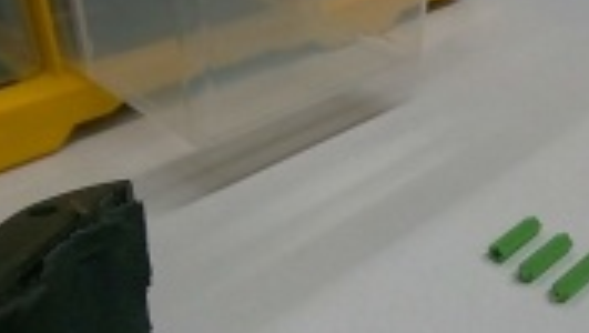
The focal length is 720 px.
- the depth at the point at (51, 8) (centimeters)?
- 28.4 cm
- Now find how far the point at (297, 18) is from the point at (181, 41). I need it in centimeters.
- 4.1 cm
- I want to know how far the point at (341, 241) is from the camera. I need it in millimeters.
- 242 mm
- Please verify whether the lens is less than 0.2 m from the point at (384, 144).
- no
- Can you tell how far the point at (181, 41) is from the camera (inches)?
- 9.0 in
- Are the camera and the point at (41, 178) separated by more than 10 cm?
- yes
